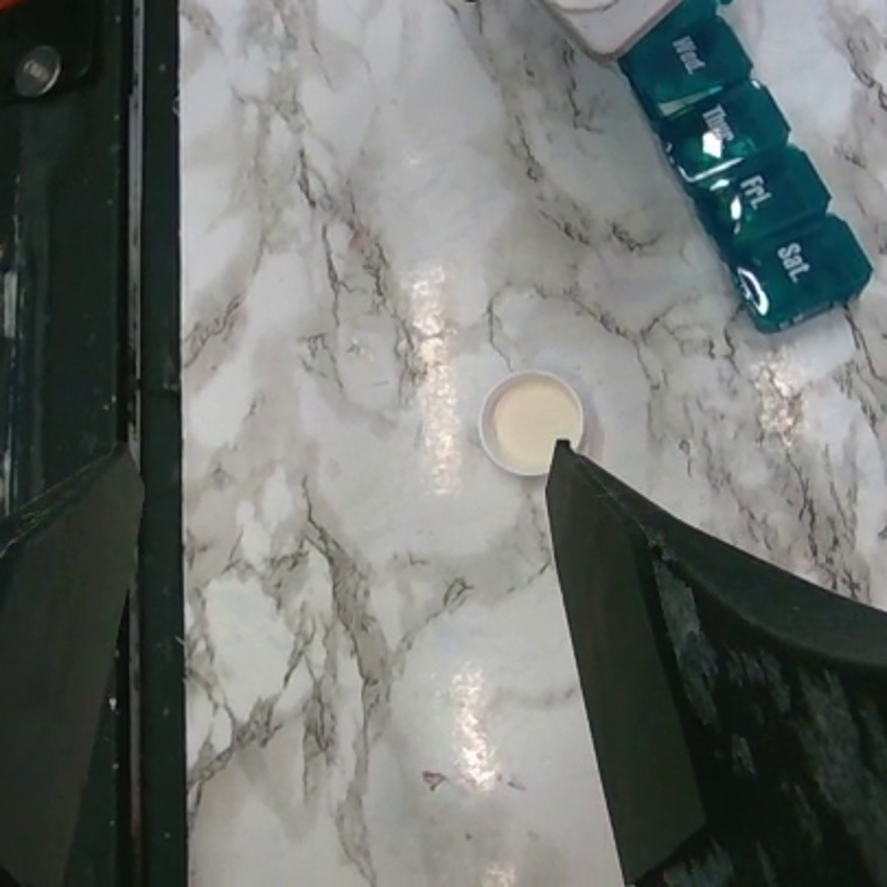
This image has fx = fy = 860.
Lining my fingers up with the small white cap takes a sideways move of 2.6 inches to the right.
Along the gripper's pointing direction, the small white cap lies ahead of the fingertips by 4.6 inches.
